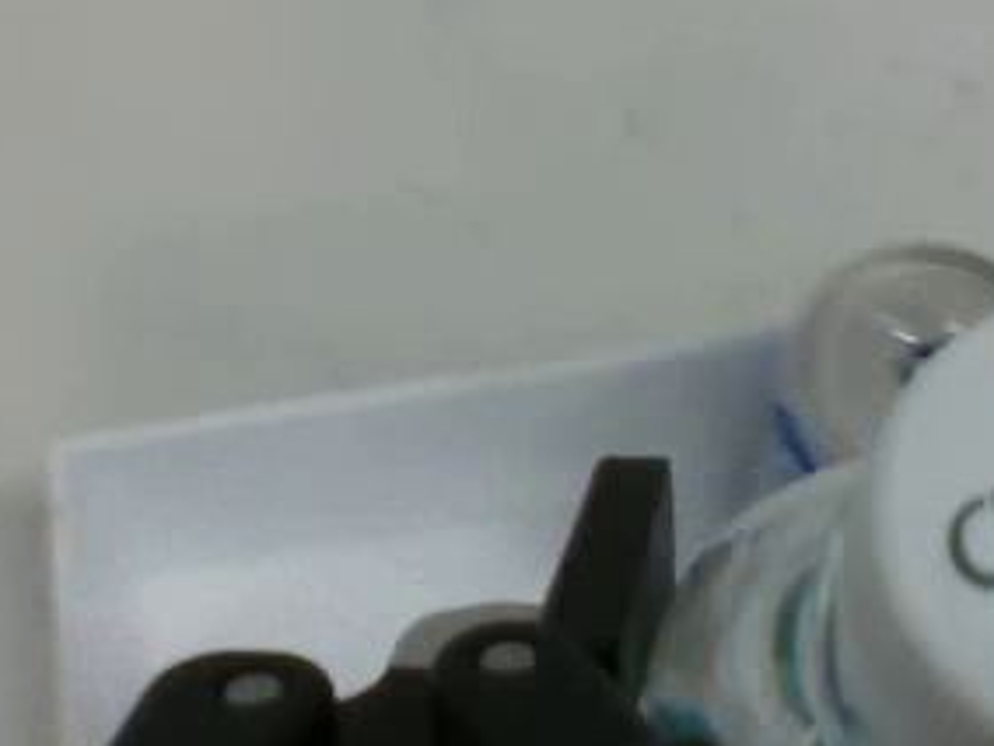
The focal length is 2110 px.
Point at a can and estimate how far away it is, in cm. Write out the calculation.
Location: (890, 306)
Endpoints: (775, 431), (967, 251)
Span in the image = √((967 − 775)² + (431 − 251)²) = 263 px
Physical span ≈ 5.0 cm
Depth = focal length × physical span / span in the image = 2110 × 5.0 / 263 = 40.1 cm
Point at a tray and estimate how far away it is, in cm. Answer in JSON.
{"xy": [320, 523], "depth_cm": 48.4}
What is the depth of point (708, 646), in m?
0.156
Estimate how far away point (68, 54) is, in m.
0.566
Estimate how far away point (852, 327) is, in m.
0.381
